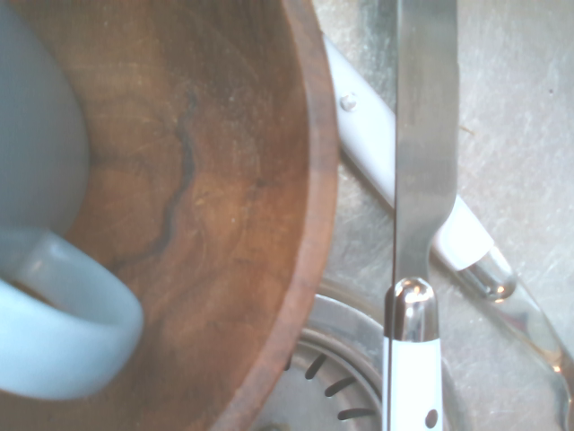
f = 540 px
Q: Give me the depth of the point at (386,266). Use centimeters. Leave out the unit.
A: 16.5
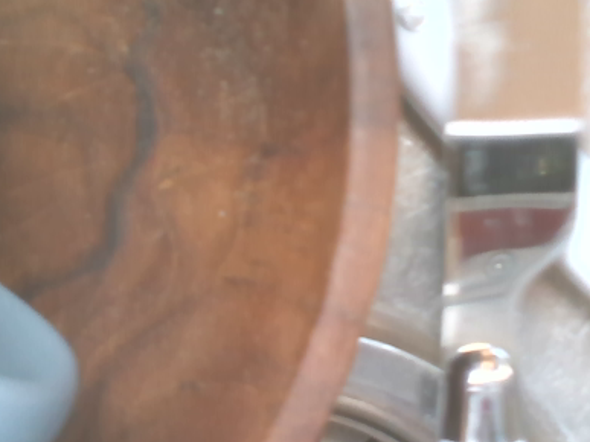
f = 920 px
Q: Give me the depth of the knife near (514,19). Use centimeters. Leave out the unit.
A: 15.4
